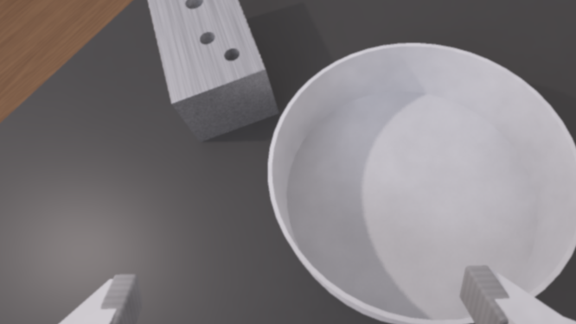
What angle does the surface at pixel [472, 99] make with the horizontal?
87°
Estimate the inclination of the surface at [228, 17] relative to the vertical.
90°
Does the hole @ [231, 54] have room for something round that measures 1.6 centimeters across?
no
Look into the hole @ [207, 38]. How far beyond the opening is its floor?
0.8 centimeters
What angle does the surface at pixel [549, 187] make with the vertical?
2°
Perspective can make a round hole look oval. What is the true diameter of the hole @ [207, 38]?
1.0 centimeters
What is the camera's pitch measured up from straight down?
25°
